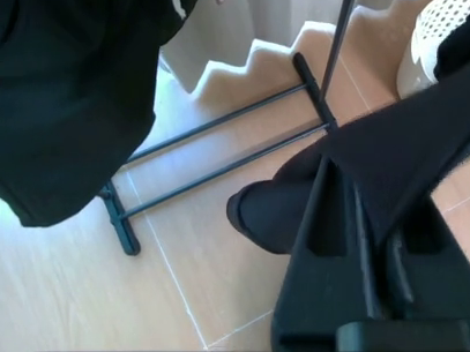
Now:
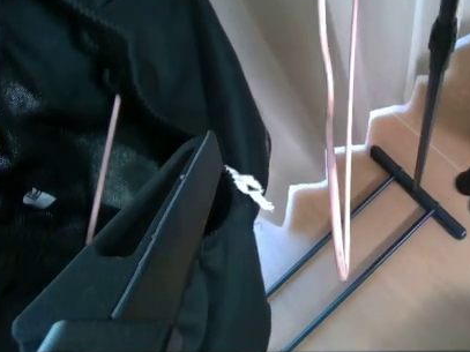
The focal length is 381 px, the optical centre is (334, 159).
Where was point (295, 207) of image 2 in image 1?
[208, 82]
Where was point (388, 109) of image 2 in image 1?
[323, 25]
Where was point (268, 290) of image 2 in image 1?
[156, 145]
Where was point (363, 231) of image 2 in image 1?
[264, 120]
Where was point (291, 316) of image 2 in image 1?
[172, 174]
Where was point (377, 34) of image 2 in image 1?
out of view
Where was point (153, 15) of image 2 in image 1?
out of view
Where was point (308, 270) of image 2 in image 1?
[202, 140]
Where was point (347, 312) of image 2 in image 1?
[224, 184]
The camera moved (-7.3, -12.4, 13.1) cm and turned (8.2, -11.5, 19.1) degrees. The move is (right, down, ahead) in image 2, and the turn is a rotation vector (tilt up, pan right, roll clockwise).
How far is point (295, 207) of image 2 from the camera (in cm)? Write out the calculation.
In image 1: (208, 82)
Lens distortion: small
Corrected for the turn = (208, 82) rotated by (-8.2, 11.5, -19.1) degrees = (280, 169)
Parallax in y = 169 - 207 = -38 px
Pixels from centre = 169 - 159 = 10 px
Depth = (focal length * move down - pixels from centre * move ahead) / parallax = (381 * (-12.4) - 10 * 13.1) / (-38) = (-4724.4 - 131) / (-38) = -4855.4 / (-38) = 127.8 cm
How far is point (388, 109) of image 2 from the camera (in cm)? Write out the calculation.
In image 1: (323, 25)
Lens distortion: small
Corrected for the turn = (323, 25) rotated by (-8.2, 11.5, -19.1) degrees = (364, 81)
Parallax in y = 81 - 109 = -28 px
Pixels from centre = 81 - 159 = -78 px
Depth = (focal length * move down - pixels from centre * move ahead) / parallax = (381 * (-12.4) - (-78) * 13.1) / (-28) = (-4724.4 - (-1021.8)) / (-28) = -3702.6 / (-28) = 132.2 cm
